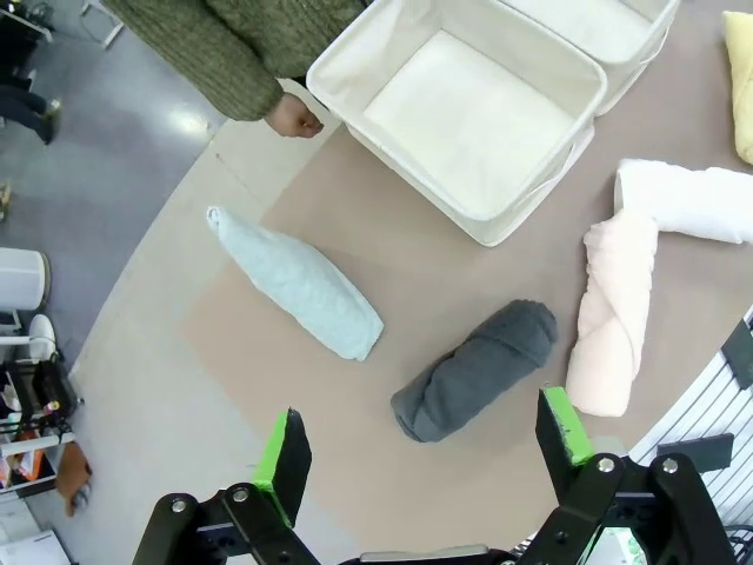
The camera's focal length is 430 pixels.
Should someone behind the camera, looking the same way, grab the dark grey towel at (513, 341) with their right or left hand to avoid reaching across their body? Answer: right
From the viewpoint of someone looking back toward the camera, is the pink roll on their right or left? Answer: left
